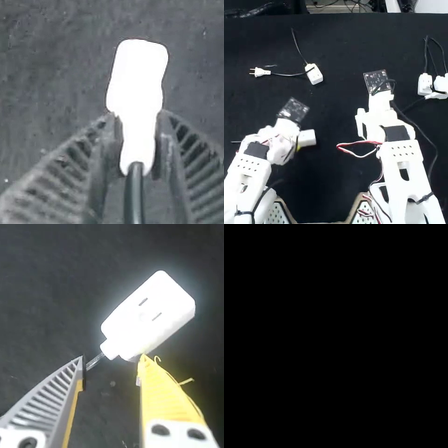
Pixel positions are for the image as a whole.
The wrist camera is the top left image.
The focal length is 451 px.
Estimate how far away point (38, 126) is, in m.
0.179
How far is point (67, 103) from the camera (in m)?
0.180
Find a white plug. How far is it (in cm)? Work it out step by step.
Pixel: (136, 85)
Edges: (106, 102), (159, 110)
Apparent span = sqrt((159 - 106)^2 + (110 - 102)^2) = 54 px
Real span ≈ 1.7 cm
Distance from the camera = focal length * real span / apparent span = 451 * 1.7 / 54 = 14.2 cm
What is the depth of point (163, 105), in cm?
18.0
